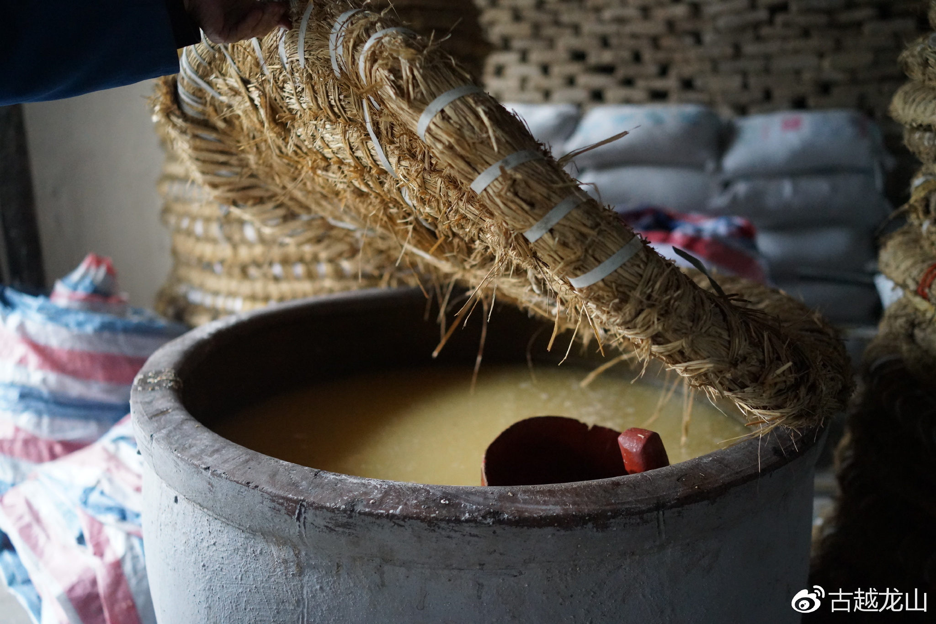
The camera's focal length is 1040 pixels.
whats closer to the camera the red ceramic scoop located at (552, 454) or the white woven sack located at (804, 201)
The red ceramic scoop
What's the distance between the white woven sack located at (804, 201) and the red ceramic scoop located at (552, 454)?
1.68 meters
